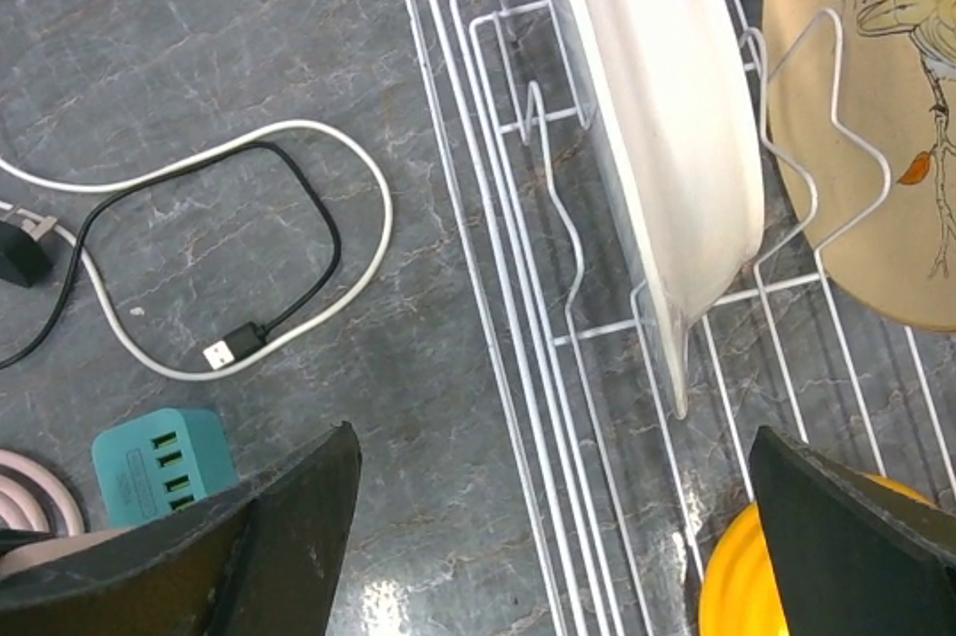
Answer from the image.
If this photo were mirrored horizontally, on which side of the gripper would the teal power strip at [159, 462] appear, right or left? right
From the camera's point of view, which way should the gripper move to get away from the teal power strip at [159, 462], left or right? right
